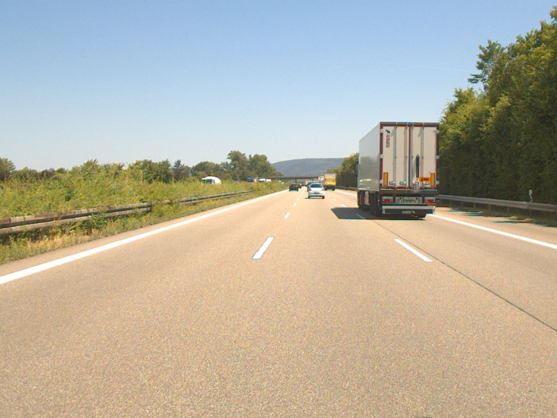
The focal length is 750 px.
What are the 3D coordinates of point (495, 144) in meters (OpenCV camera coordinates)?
(14.46, -4.07, 49.16)

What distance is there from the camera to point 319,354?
6698 mm

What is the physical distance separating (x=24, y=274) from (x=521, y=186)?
36.8 m

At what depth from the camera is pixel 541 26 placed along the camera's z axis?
42.4 m

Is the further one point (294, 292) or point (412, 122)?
point (412, 122)

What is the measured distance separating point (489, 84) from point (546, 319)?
5135 centimetres

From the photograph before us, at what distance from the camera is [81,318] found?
8549mm

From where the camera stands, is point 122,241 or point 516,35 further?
point 516,35

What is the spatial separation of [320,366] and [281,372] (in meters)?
0.38

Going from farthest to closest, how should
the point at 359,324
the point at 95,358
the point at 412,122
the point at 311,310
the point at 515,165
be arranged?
the point at 515,165, the point at 412,122, the point at 311,310, the point at 359,324, the point at 95,358

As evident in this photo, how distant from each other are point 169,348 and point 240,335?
2.88 feet

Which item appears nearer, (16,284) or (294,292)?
(294,292)

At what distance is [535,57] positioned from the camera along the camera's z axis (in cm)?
4150

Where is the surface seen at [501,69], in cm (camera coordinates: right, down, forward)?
(1528, -908, 5031)

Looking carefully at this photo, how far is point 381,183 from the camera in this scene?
3134cm

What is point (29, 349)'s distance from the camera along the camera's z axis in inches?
280

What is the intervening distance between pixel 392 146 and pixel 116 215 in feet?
40.3

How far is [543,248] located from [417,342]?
11.9 m

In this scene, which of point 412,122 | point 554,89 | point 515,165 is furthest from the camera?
point 515,165

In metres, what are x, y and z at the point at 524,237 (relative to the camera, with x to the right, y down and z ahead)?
(7.31, 0.81, 21.93)

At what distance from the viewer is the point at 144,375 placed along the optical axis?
20.0 feet

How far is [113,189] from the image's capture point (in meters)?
24.2

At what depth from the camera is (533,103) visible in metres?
38.7
